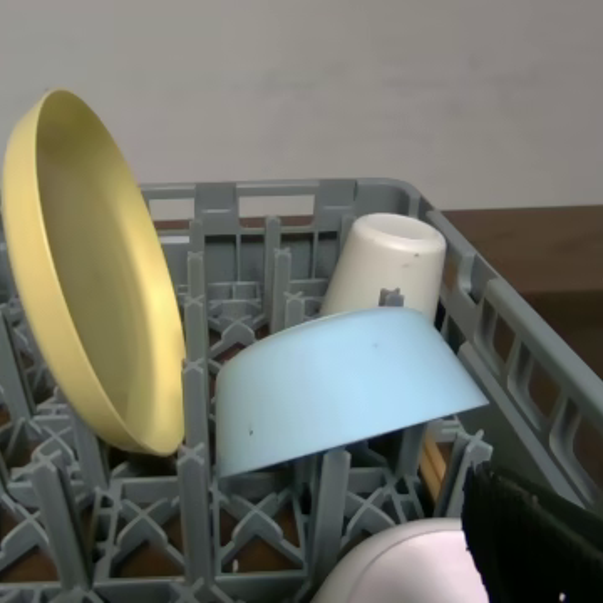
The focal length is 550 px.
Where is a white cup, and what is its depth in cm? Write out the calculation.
Pixel: (394, 248)
Edges: (339, 261), (441, 276)
Size in the image = sqrt((441 - 339)^2 + (276 - 261)^2) = 103 px
True size: about 6.0 cm
Depth = focal length * true size / size in the image = 550 * 6.0 / 103 = 32.0 cm
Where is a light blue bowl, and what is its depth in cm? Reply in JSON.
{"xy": [357, 376], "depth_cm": 19.1}
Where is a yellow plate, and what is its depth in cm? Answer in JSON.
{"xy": [84, 248], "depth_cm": 29.2}
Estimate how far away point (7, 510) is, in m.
0.27
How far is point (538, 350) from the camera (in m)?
0.24
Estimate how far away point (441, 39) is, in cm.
53.3
